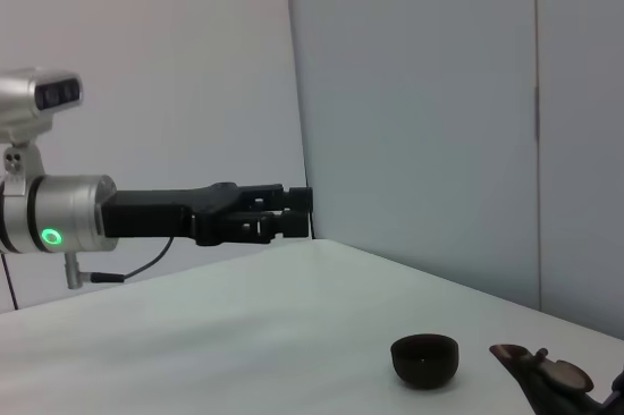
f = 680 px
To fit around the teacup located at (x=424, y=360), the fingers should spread 4.9 centimeters.
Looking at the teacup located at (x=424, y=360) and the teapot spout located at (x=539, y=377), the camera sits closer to the teapot spout.
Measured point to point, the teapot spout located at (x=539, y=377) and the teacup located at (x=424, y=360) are 17.1 centimeters apart.
